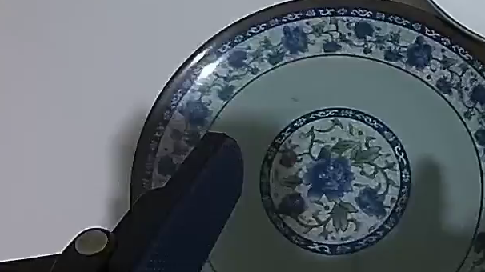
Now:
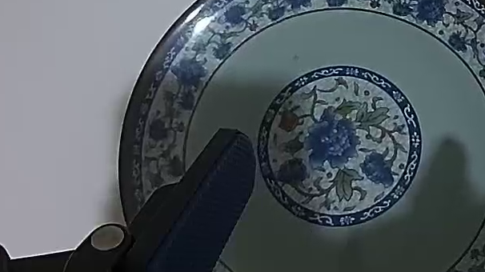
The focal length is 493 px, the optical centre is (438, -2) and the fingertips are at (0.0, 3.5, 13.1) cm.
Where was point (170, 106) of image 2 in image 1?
[177, 143]
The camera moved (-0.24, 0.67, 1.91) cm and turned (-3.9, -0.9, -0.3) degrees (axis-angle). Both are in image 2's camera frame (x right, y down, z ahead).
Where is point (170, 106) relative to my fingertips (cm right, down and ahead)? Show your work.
In image 1: (177, 143)
Lens distortion: too large to triangulate
Depth ≈ 20.1 cm
Right of the camera ≈ -12.4 cm
Down from the camera ≈ 5.0 cm
Offset = (right, down, depth) - fingertips = (-12.4, 5.0, 20.1) - (0.0, 3.5, 13.1) = (-12.4, 1.5, 7.0) cm
If I closed now, would that point be between the fingertips? no
